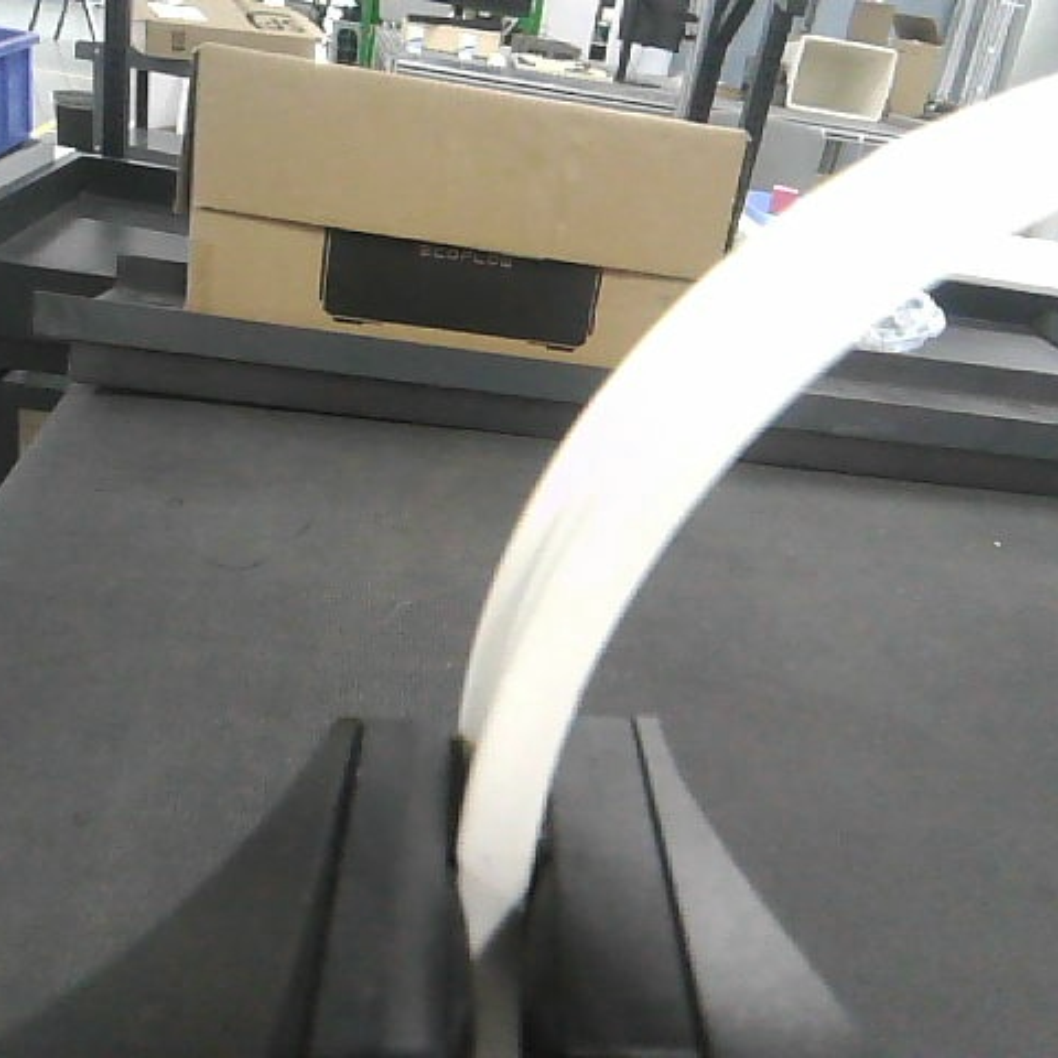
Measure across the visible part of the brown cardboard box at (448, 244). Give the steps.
Real size ≈ 20.8 cm
Opposite edges: (433, 341), (473, 89)
Size in the image = √((473 - 433)² + (341 - 89)²) = 255 px
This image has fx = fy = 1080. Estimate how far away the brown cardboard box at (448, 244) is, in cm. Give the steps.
Distance from the camera = focal length × real size / size in the image = 1080 × 20.8 / 255 = 88.1 cm
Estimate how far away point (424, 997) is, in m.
0.072
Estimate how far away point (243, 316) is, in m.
0.921
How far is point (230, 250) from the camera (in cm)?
90.1
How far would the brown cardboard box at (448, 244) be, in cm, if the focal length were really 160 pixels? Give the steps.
Distance from the camera = focal length × real size / size in the image = 160 × 20.8 / 255 = 13.1 cm
